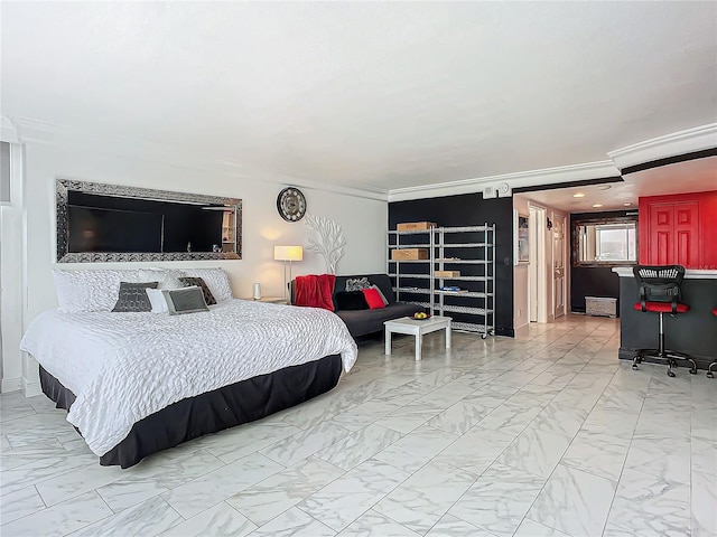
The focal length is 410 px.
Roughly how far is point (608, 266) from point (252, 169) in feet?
24.0

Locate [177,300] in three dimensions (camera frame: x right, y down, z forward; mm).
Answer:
(-1592, 281, 3611)

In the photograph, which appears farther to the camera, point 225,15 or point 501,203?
point 501,203

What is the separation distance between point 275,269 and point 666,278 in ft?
15.4

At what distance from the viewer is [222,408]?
9.16 feet

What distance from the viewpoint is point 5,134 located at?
3.57m

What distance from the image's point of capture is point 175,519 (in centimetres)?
191

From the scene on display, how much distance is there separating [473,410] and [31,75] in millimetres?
3964

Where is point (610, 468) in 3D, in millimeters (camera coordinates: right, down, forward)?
(1458, 1159, 2379)

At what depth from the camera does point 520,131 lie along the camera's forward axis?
3934 mm

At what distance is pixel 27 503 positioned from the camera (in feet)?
6.72

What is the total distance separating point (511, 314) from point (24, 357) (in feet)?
19.6

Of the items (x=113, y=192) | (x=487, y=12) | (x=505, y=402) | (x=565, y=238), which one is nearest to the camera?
(x=487, y=12)

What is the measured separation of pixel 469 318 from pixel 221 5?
18.7 feet

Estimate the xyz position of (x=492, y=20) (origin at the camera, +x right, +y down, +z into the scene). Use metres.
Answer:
(0.68, -1.27, 2.10)

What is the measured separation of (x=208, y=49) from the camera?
237 centimetres

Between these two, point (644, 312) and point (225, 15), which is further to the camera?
point (644, 312)

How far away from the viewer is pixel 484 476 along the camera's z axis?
7.54ft

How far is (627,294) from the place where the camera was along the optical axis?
4988 millimetres

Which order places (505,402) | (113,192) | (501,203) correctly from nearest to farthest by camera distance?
(505,402) < (113,192) < (501,203)

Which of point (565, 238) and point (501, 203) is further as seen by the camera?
point (565, 238)

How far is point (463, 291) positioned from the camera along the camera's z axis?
6.48 m

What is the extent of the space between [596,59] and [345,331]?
2.75m
